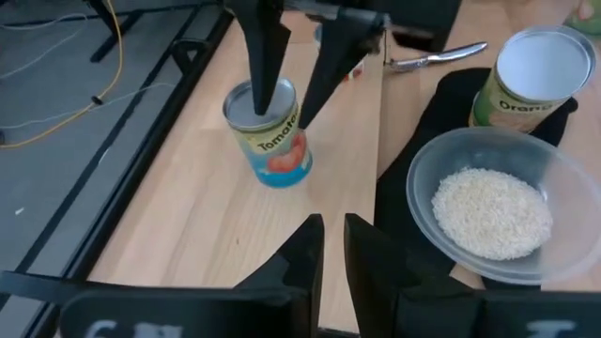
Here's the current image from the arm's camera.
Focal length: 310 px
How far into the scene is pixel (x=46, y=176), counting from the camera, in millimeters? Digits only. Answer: 1845
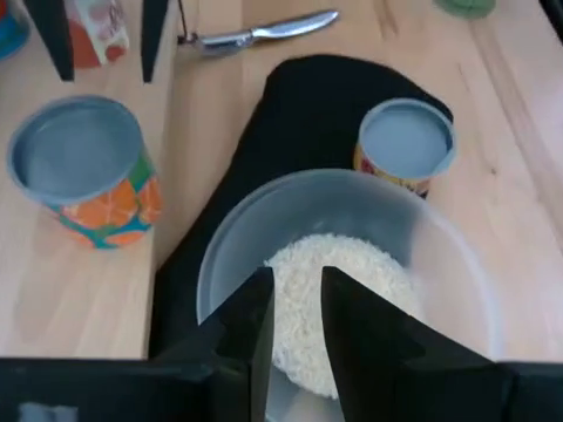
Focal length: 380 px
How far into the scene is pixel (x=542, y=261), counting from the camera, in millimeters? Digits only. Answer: 289
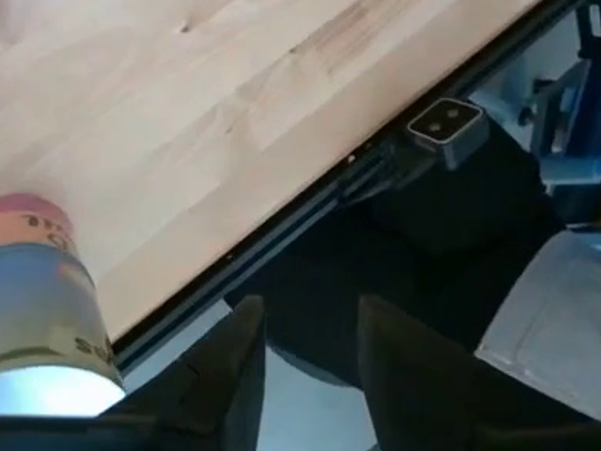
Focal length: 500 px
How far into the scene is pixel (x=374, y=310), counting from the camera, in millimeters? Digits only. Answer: 97
